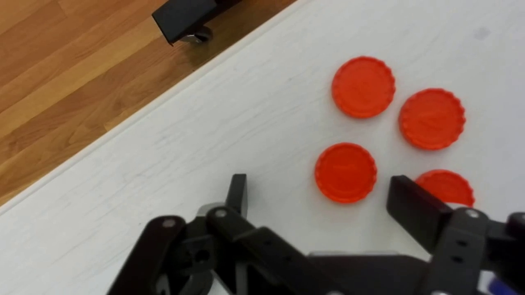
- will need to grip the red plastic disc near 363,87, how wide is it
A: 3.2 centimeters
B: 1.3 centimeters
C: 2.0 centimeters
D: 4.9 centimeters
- A
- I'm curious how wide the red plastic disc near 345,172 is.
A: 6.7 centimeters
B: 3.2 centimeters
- B
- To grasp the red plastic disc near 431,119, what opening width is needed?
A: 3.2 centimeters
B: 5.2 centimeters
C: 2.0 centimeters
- A
